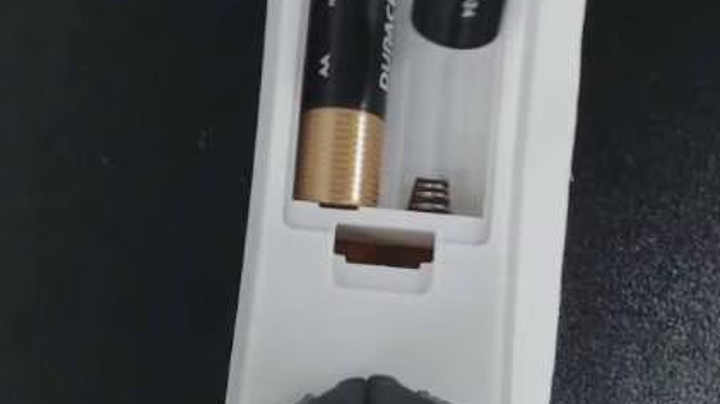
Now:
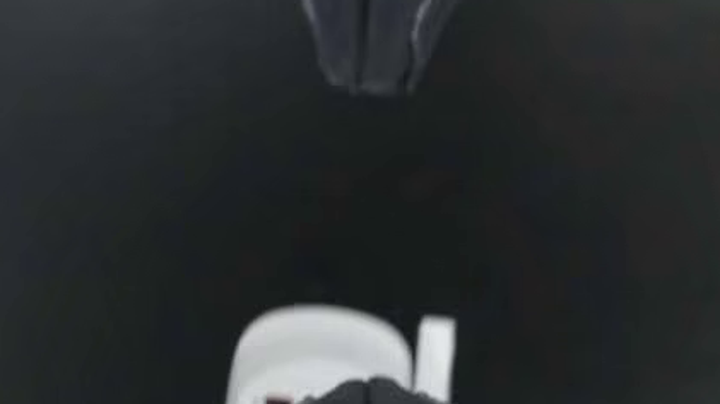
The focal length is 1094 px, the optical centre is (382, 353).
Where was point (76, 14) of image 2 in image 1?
out of view
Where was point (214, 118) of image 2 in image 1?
out of view
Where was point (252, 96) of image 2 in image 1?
out of view
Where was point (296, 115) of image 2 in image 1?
out of view
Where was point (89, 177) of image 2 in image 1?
out of view
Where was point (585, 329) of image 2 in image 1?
out of view
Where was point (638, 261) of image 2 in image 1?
out of view
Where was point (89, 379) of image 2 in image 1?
out of view
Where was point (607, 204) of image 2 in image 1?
out of view
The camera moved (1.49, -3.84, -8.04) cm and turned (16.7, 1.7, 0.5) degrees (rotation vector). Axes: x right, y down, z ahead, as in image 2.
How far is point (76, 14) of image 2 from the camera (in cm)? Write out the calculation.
In image 1: out of view, so can't triangulate
Depth by eye ≈ 32.4 cm
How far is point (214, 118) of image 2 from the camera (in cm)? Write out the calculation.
In image 1: out of view, so can't triangulate
Depth by eye ≈ 31.8 cm
